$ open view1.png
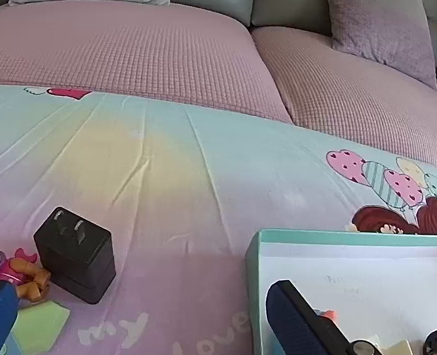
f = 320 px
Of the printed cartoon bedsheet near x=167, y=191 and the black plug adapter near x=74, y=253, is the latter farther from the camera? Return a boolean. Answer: False
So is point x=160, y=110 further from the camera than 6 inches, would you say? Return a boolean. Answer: True
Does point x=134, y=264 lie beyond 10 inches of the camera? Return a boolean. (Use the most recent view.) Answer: False
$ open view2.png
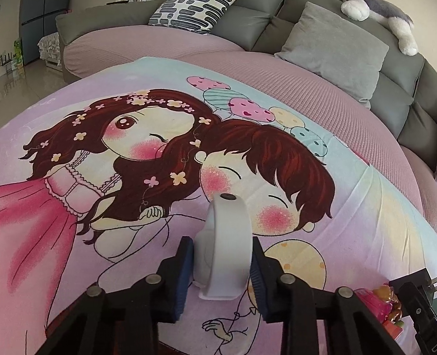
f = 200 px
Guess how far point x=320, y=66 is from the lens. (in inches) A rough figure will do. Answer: 22
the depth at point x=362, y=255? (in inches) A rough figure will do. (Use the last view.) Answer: 5
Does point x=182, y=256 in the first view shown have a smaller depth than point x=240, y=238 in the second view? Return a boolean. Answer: False
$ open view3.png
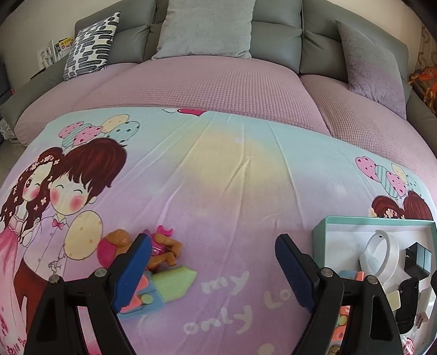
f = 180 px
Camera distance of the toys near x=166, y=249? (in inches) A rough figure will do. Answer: 6
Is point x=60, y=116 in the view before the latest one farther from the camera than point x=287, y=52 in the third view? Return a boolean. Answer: False
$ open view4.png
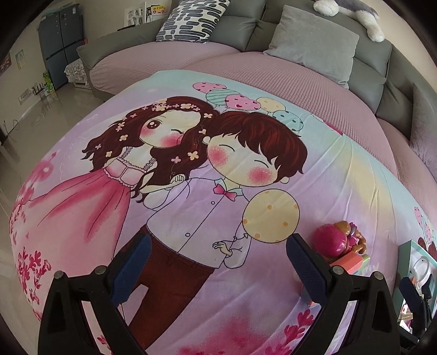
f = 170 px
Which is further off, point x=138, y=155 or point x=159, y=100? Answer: point x=159, y=100
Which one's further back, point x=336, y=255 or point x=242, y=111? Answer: point x=242, y=111
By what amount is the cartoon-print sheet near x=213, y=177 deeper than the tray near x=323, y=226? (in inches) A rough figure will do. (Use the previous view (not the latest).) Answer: 3
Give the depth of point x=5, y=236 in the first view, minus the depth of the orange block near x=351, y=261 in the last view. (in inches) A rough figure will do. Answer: 3
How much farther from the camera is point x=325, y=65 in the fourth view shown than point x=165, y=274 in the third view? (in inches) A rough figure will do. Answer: 13
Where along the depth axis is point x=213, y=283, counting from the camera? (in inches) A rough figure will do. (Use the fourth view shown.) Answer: 5
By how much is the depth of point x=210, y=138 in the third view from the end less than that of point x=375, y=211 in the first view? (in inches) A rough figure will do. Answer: 4
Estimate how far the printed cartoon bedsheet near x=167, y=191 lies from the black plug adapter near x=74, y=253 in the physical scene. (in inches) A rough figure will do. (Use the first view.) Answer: 4
